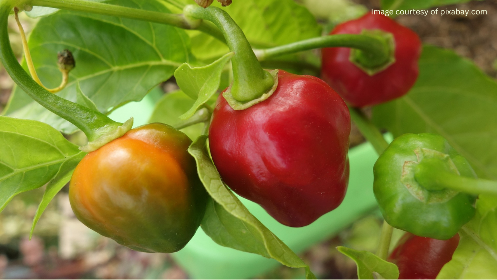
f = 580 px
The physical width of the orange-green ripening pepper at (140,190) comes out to 0.038 m.
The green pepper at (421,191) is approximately 0.033 m in width.
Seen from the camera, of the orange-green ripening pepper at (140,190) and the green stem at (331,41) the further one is the green stem.
